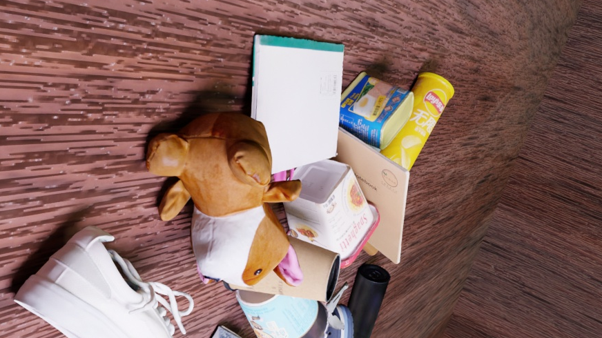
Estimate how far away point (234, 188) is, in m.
0.56
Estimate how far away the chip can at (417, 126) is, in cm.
111.5
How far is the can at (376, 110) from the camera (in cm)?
90.2
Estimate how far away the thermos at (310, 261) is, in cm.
76.9
